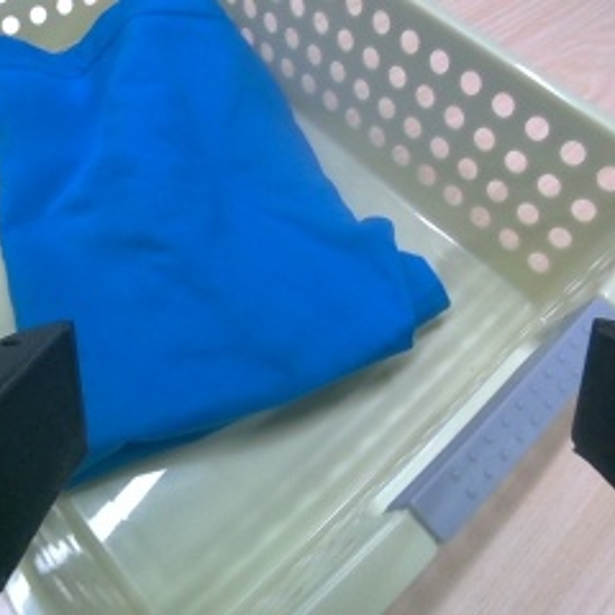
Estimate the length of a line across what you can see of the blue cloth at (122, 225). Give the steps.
Real span ≈ 14.0 cm
Edges: (8, 270), (311, 152)
Span in the image = √((311 − 8)² + (270 − 152)²) = 325 px
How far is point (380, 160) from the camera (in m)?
0.261
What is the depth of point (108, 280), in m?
0.208
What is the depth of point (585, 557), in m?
0.188
